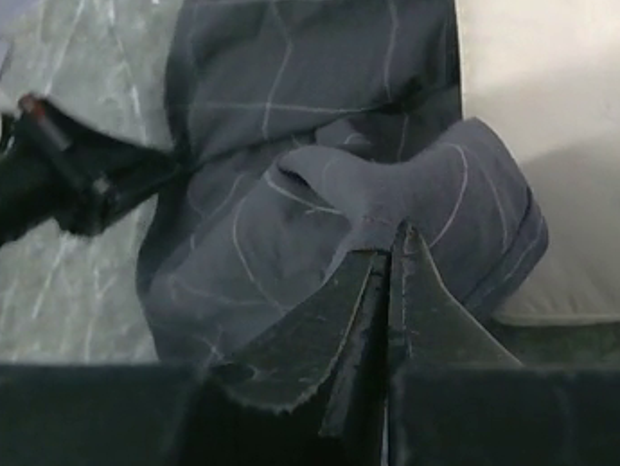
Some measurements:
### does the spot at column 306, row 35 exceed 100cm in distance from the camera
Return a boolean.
False

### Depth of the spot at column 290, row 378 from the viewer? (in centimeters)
Around 7.4cm.

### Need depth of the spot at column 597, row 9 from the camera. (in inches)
Around 13.1in.

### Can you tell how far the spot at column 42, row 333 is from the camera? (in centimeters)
Around 68.0cm.

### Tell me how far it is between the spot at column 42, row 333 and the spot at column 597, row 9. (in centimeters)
Around 55.2cm.

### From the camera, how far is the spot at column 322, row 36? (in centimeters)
Around 47.9cm.

